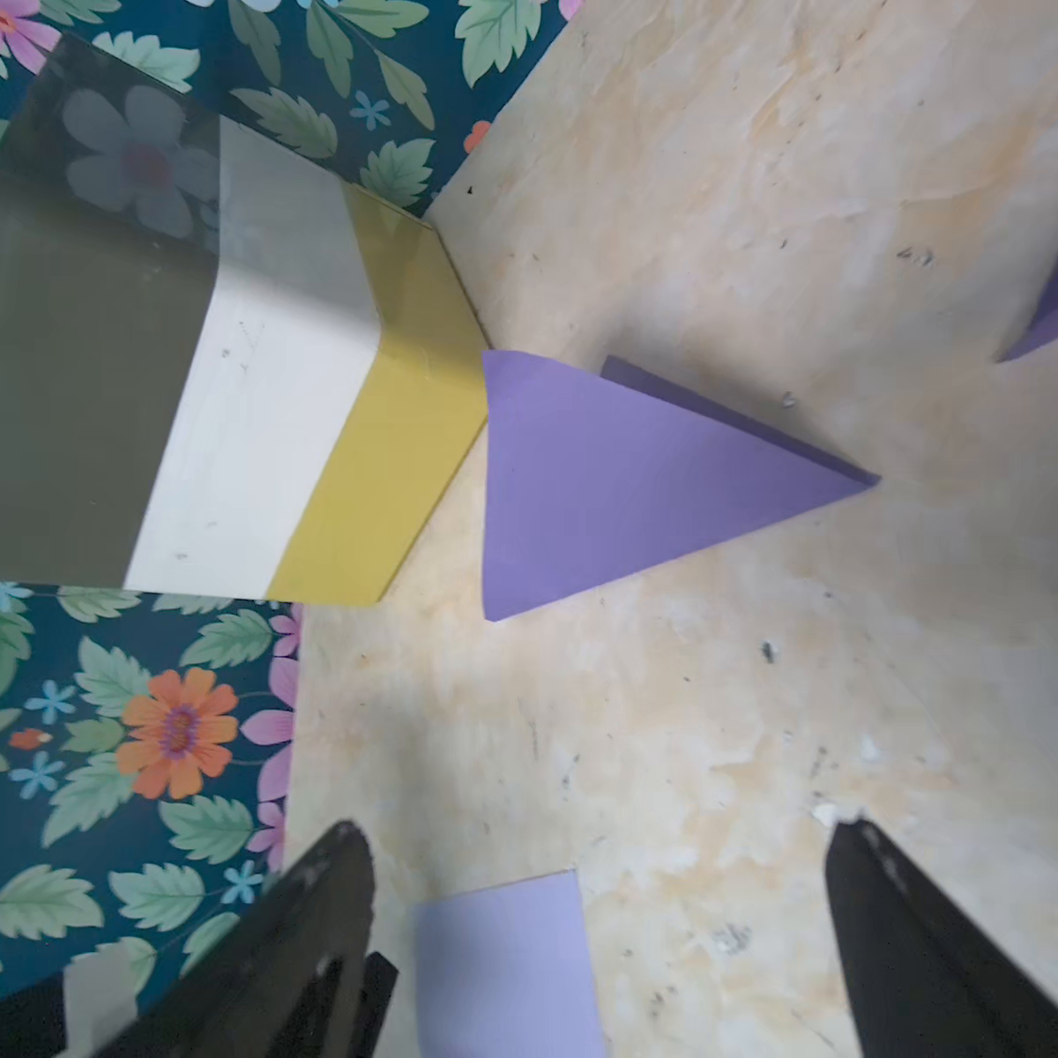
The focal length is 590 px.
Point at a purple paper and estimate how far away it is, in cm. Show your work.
Position in the image: (624, 479)
Opposite edges: (486, 485), (866, 488)
Apparent span = sqrt((866 - 486)**2 + (488 - 485)**2) = 380 px
True span ~ 13.1 cm
Depth = focal length * true span / apparent span = 590 * 13.1 / 380 = 20.3 cm
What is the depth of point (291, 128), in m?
0.434
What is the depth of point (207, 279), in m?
0.247
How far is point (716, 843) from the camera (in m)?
0.200
